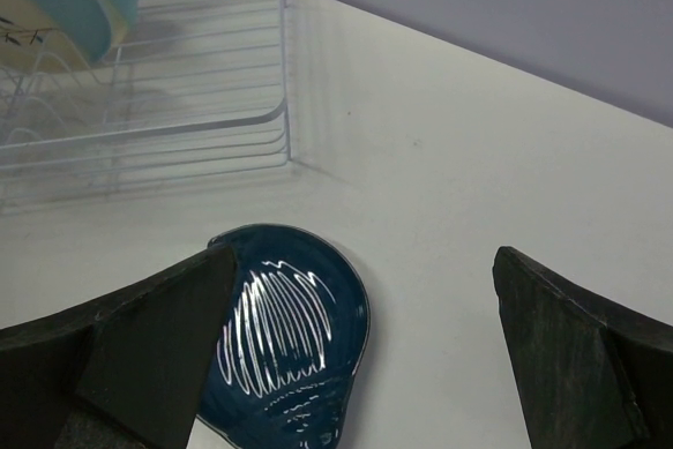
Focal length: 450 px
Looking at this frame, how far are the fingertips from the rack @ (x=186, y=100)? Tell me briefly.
Straight-line range from the fingertips to the rack @ (x=186, y=100): 17.0 in.
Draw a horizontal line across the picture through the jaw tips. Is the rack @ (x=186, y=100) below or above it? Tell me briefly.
The rack @ (x=186, y=100) appears above the jaw tips in the picture.
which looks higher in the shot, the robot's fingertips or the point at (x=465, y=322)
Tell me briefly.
In the shot, the robot's fingertips appear higher than the point at (x=465, y=322).
